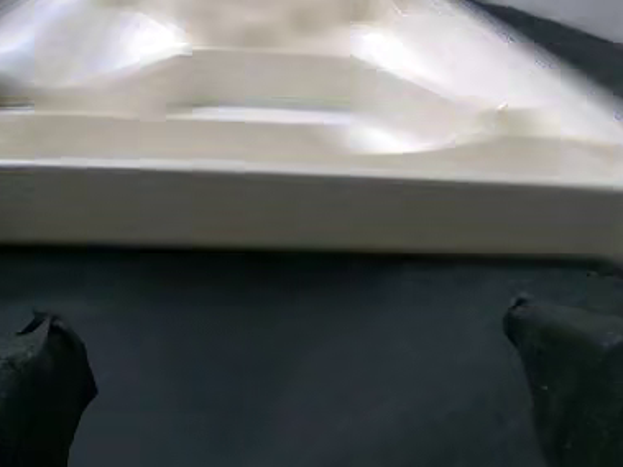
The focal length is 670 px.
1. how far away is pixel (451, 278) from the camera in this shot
256 mm
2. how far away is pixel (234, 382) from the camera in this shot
196 mm
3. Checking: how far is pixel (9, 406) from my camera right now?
70 mm
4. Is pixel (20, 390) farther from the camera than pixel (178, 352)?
no
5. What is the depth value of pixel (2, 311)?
210 mm
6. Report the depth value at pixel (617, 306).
244 mm
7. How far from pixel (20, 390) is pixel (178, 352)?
132 mm
